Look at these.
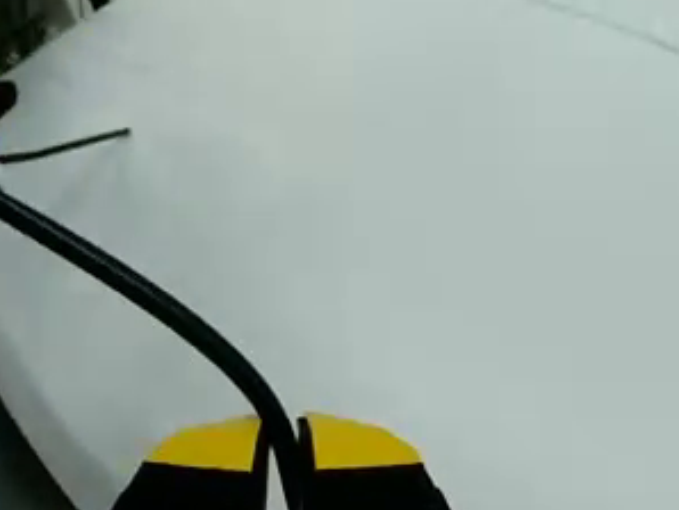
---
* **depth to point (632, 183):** 0.28 m.
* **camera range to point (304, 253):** 0.28 m.
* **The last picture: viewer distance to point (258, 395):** 0.11 m.
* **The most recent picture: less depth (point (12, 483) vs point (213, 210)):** Point (12, 483).
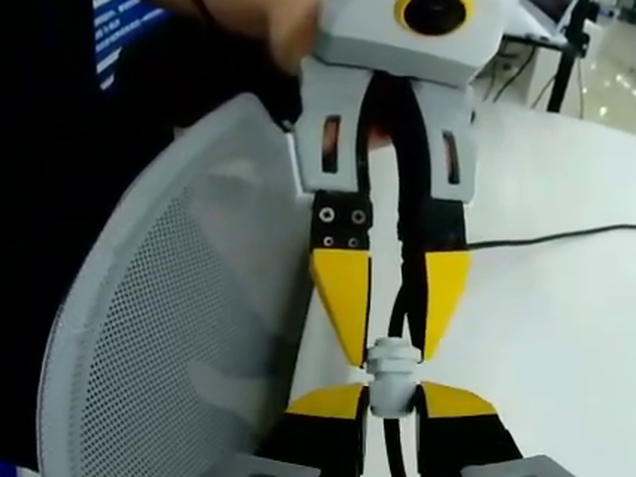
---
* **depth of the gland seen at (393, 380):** 0.11 m.
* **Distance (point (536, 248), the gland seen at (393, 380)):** 0.27 m.
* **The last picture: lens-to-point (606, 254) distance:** 0.25 m.
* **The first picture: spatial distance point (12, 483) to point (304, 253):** 0.22 m.
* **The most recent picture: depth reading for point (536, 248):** 0.28 m.
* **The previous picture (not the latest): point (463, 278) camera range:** 0.26 m.
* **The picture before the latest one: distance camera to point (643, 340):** 0.22 m.
